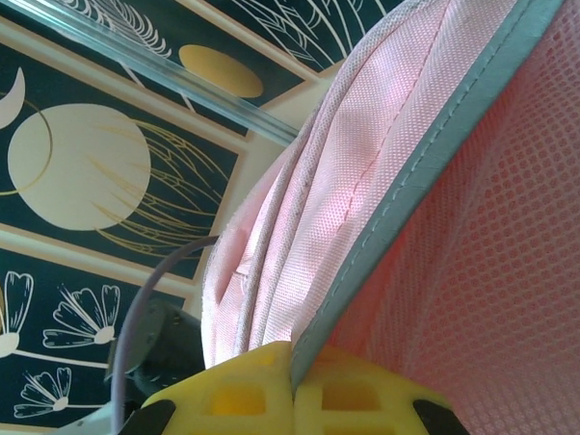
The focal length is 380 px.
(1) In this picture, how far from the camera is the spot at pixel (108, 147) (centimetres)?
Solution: about 75.9 cm
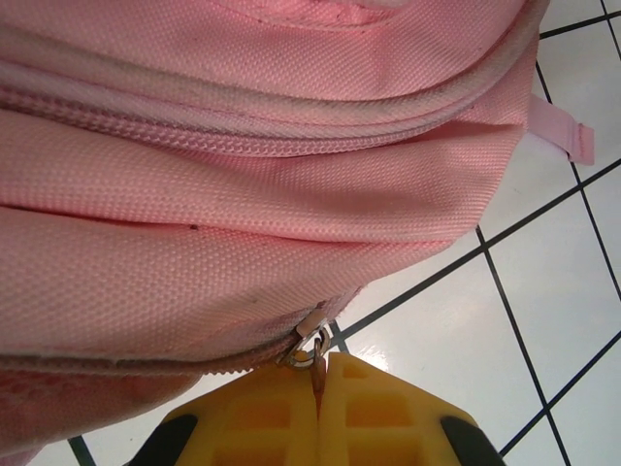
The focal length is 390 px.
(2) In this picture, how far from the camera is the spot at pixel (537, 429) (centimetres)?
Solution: about 21.0 cm
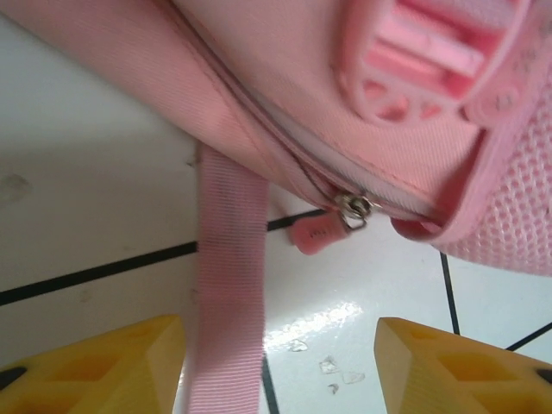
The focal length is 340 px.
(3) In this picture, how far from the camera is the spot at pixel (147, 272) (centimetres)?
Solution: about 11.5 cm
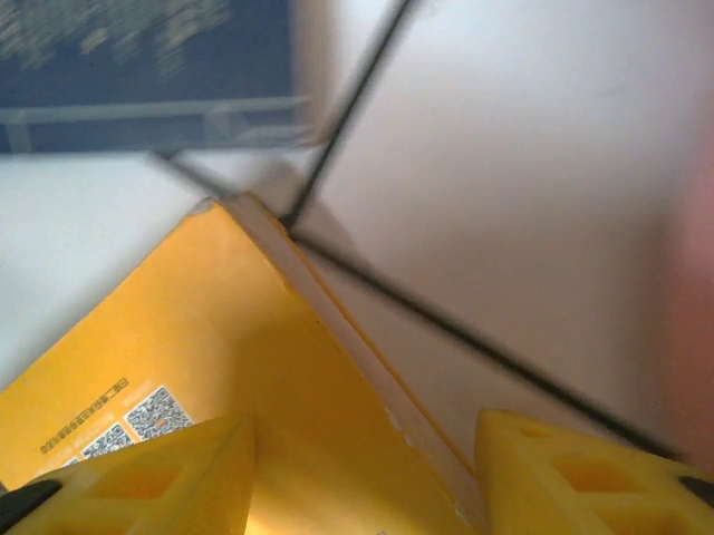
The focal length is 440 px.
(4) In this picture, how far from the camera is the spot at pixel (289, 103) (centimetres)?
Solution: about 8.6 cm
